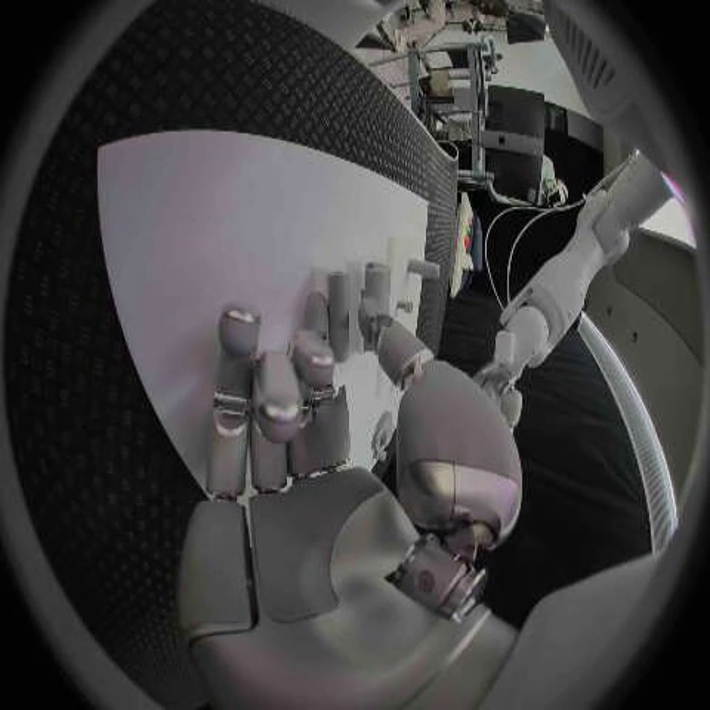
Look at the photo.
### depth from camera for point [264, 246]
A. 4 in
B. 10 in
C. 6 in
A

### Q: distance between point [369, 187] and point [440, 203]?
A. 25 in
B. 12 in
B

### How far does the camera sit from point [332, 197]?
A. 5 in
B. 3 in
A

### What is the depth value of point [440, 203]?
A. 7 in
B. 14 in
B

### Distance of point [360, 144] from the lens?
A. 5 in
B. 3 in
A

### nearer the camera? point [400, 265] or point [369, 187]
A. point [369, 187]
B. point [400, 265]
A

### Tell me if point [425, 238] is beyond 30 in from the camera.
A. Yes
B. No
B

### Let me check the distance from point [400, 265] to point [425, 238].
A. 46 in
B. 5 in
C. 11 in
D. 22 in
B

